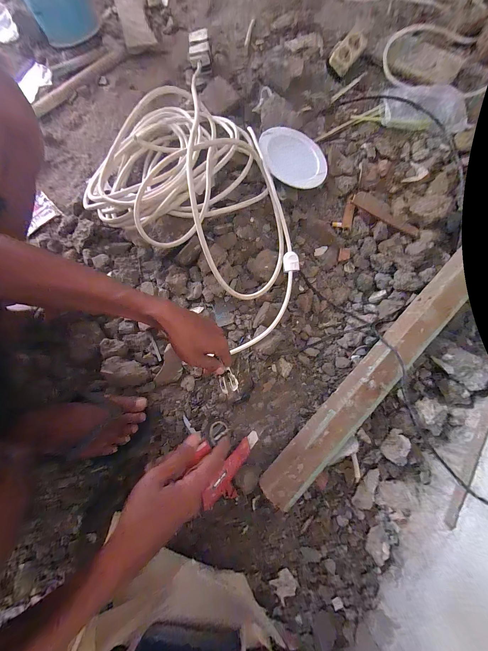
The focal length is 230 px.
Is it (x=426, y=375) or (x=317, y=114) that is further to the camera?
(x=317, y=114)

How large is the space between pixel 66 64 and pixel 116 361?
89.7 centimetres

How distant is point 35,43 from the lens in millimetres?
698

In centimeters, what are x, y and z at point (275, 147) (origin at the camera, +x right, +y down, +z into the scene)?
(7.5, -42.2, 54.3)

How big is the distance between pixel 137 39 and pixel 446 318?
1.185m

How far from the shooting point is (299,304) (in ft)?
1.727

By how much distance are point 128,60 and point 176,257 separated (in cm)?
69.5

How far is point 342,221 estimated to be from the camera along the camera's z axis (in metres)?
0.557

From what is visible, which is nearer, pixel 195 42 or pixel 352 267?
pixel 352 267

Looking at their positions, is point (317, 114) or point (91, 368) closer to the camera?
point (91, 368)

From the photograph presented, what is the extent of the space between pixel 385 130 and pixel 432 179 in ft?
0.586

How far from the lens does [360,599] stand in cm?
38.3

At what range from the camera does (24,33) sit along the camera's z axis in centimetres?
71.2

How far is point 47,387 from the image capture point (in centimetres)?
48.7

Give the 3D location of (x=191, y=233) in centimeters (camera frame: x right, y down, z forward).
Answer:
(-11.0, -19.1, 48.0)

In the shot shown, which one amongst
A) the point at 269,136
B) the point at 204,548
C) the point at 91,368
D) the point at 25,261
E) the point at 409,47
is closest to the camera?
the point at 25,261

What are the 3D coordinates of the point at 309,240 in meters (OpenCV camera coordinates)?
(0.161, -0.208, 0.562)

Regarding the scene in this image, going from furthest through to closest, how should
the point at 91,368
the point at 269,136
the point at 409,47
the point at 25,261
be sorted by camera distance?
the point at 409,47 > the point at 269,136 > the point at 91,368 > the point at 25,261

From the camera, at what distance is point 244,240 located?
0.547m

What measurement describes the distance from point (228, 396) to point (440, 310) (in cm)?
44.4

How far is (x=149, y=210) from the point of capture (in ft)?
1.668

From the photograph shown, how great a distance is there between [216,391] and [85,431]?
251mm

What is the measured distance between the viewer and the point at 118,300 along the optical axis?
0.279 metres
